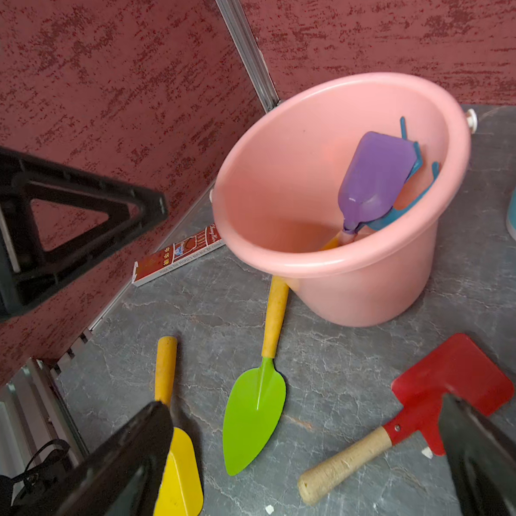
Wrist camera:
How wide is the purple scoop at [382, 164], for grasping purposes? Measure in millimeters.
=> That'd be about 61 millimeters.
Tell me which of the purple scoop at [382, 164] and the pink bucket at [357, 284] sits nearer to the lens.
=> The pink bucket sits closer.
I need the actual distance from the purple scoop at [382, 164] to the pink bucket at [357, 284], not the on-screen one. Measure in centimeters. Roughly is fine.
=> I get 13 centimeters.
